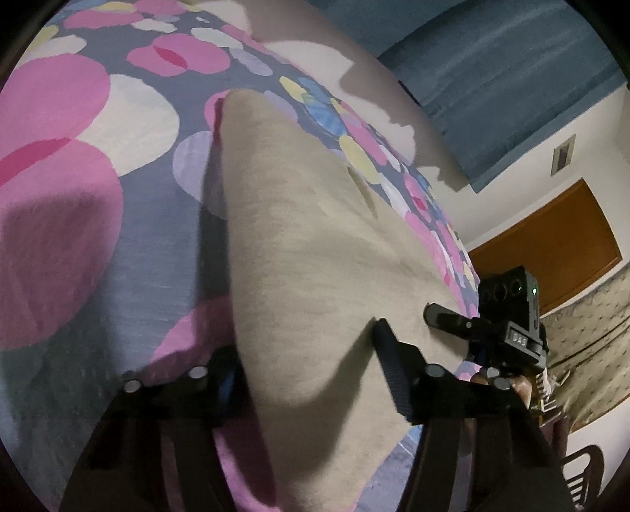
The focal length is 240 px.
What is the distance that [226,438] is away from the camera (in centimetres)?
7.4

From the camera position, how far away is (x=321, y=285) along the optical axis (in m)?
0.107

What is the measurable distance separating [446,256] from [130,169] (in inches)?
23.09

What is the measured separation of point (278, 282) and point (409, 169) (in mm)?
794

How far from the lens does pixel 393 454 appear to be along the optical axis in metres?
0.125

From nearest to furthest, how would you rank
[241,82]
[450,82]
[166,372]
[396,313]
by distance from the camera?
[166,372]
[396,313]
[241,82]
[450,82]

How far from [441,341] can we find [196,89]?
0.322 m

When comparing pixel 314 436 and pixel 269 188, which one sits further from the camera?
pixel 269 188

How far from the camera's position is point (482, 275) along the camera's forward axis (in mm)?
1914

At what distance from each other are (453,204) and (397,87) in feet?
3.257

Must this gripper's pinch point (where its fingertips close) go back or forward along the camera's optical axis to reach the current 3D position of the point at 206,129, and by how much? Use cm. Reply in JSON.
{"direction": "forward", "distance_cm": 2.4}

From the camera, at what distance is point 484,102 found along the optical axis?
1.820ft

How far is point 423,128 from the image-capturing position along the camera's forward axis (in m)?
0.763

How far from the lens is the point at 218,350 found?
0.289ft

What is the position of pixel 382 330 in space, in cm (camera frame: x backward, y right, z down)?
(-11.2, 3.2, 3.2)

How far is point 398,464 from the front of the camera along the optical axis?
0.400 ft

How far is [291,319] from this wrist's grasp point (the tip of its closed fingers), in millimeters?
43

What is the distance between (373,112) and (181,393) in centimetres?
84.9

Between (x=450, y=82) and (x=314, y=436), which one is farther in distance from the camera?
(x=450, y=82)

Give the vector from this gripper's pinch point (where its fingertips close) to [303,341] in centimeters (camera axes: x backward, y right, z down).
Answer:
(4.1, -0.5, -0.5)

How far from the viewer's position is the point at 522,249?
164.2cm

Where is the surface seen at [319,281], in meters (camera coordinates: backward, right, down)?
(-0.107, 0.001, 0.008)

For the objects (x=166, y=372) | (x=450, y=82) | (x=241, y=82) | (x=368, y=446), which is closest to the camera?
(x=166, y=372)

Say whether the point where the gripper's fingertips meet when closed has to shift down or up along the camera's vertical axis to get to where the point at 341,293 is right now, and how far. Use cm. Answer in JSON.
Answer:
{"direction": "up", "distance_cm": 2.1}

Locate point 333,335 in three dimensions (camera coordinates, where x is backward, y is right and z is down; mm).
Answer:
(-98, 7, 30)

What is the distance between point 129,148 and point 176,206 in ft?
0.175
